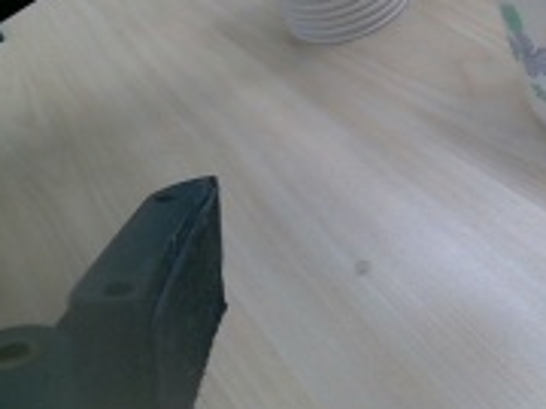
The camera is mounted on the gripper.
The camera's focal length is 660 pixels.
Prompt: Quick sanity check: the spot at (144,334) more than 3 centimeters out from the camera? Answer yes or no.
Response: yes

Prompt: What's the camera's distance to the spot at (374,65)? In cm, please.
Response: 31 centimeters

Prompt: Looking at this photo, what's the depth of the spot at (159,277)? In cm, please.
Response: 8 centimeters

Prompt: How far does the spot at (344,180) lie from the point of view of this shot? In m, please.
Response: 0.27 meters

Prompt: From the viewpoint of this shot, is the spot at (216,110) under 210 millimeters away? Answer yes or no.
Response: no

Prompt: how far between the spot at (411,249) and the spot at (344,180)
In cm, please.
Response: 5 centimeters

